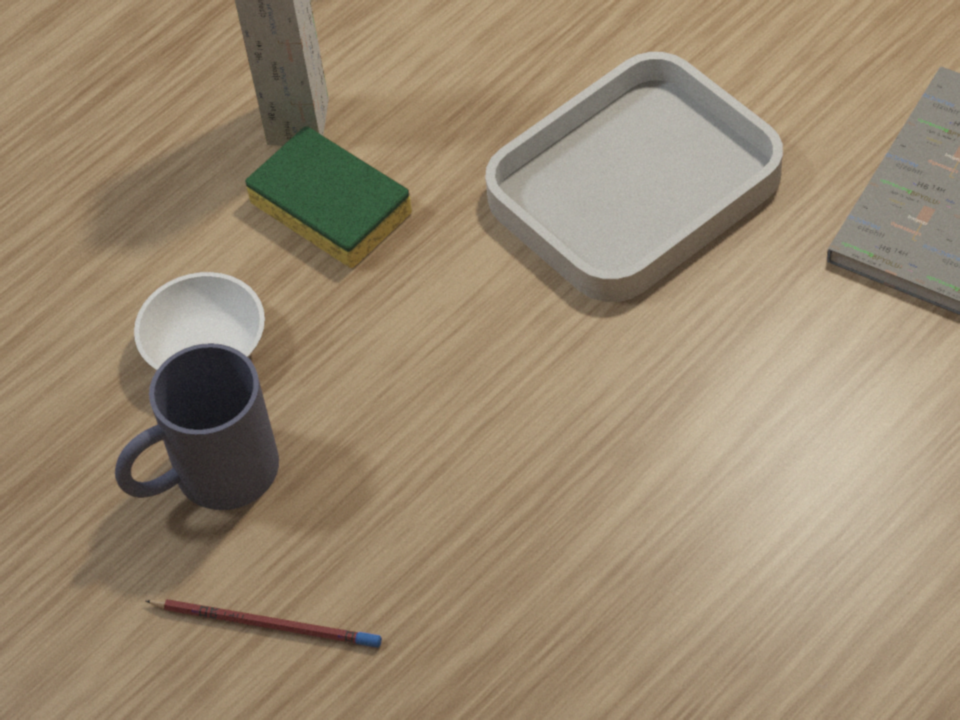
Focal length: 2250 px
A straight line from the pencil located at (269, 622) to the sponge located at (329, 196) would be 0.3m long.
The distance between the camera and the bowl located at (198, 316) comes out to 1.5m.
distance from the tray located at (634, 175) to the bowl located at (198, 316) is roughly 0.3m
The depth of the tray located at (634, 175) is 1.5m.
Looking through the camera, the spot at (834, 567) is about 1.4m away.
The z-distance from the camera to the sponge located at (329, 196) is 1.5m.
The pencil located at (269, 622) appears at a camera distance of 1.3m.
